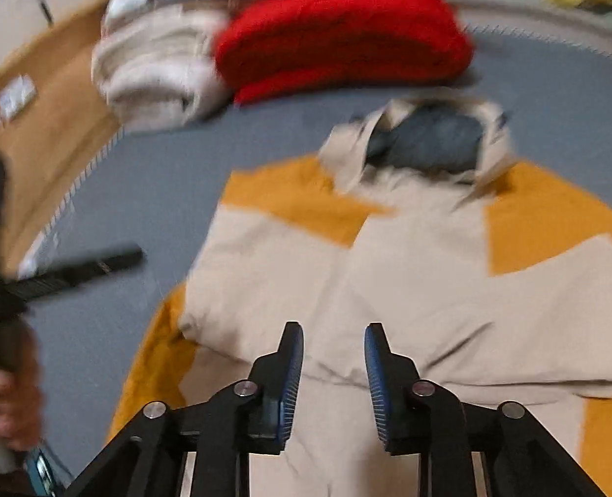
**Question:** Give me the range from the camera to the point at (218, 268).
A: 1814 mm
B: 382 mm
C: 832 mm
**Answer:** B

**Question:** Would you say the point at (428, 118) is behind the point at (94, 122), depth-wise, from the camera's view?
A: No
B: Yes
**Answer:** A

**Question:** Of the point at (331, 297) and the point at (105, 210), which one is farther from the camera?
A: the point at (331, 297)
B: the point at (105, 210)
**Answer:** B

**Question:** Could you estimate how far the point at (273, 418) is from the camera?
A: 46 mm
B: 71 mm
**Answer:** B

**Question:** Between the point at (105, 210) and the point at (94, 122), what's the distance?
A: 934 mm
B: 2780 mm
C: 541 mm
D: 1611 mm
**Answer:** C

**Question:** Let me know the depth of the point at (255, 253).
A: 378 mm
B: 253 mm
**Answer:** A

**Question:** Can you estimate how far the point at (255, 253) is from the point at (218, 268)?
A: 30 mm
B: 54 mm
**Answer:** B

